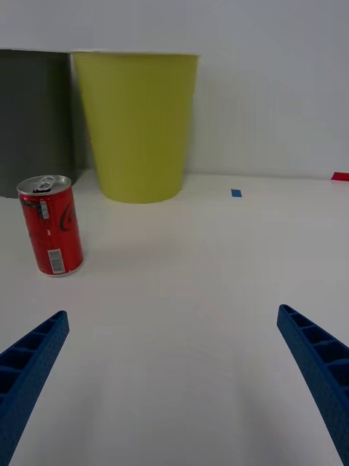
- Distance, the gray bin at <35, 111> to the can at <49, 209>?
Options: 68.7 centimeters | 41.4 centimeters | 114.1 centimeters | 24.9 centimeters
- 24.9 centimeters
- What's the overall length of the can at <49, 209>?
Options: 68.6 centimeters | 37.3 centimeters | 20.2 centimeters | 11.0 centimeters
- 11.0 centimeters
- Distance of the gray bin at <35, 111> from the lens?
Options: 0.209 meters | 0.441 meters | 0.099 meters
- 0.441 meters
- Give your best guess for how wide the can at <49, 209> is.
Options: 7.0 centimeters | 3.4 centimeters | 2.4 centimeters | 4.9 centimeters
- 4.9 centimeters
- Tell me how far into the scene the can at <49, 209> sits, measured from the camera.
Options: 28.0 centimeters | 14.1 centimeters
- 28.0 centimeters
